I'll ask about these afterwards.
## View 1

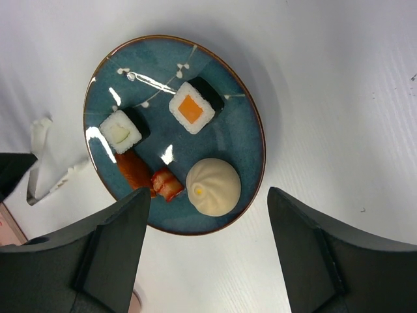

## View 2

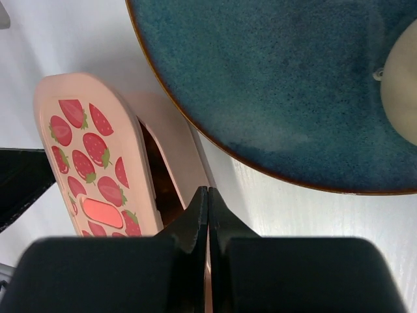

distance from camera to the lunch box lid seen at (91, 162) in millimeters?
Approx. 163 millimetres.
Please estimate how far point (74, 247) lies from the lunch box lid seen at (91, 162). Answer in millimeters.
Approx. 142 millimetres.
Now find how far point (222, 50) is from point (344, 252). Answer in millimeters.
Approx. 126 millimetres.
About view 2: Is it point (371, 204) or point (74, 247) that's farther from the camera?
Point (371, 204).
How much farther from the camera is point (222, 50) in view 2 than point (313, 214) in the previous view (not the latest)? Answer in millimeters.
38 millimetres.
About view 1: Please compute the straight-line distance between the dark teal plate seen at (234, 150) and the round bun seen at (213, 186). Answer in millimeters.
Approx. 43 millimetres.
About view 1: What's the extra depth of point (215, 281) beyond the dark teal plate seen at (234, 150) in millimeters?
Approx. 92 millimetres.
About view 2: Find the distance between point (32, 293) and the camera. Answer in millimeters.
Approx. 30 millimetres.
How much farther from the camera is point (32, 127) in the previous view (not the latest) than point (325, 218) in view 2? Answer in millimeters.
207 millimetres.
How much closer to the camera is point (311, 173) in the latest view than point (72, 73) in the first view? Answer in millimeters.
183 millimetres.
